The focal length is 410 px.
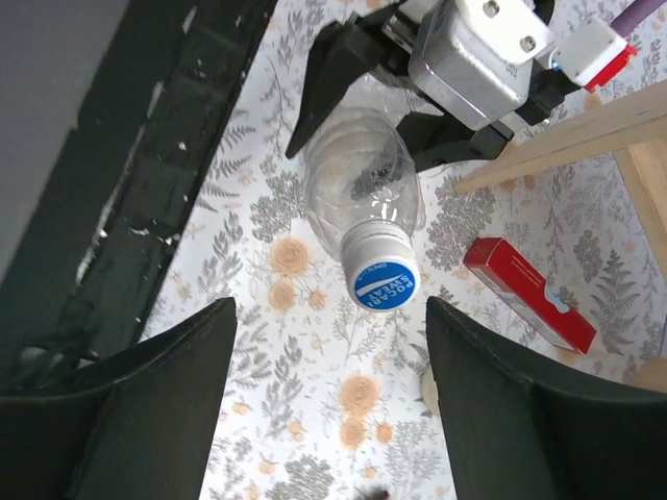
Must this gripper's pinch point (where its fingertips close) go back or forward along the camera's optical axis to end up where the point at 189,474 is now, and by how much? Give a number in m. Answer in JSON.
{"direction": "back", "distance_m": 0.048}

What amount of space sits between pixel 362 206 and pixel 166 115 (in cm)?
30.6

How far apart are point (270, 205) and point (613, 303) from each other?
51.9 centimetres

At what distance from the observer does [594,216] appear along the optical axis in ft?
1.934

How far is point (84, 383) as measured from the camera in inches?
2.87

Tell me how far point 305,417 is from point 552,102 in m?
0.380

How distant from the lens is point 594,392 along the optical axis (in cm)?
6.6

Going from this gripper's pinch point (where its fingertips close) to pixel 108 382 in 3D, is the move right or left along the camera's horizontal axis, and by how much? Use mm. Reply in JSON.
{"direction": "left", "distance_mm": 39}

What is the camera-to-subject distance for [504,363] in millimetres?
86

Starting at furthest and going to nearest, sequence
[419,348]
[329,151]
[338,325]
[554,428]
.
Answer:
1. [419,348]
2. [338,325]
3. [329,151]
4. [554,428]

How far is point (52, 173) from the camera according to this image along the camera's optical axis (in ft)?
1.207

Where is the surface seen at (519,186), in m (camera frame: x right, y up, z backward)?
(0.248, 0.090, -0.545)

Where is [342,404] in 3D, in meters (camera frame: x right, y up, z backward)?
(0.009, -0.165, -0.449)

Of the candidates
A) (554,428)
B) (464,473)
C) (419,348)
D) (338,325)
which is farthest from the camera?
(419,348)

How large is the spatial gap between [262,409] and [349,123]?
312 millimetres

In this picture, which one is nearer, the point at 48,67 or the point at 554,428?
the point at 554,428

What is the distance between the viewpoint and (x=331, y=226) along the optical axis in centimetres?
20.0

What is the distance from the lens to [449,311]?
125mm

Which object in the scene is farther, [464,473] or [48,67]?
[48,67]

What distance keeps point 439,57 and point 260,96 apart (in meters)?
0.327

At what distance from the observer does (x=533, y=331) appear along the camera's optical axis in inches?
21.36

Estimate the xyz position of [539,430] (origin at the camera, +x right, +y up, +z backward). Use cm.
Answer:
(3.3, -2.9, -6.6)

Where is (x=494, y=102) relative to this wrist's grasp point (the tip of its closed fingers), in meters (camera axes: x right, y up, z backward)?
(0.061, 0.076, -0.003)

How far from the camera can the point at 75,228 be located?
37.2 centimetres

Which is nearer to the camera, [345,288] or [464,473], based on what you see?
[464,473]

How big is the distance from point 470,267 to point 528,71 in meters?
0.370

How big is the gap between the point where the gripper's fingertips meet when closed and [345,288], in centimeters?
30.8
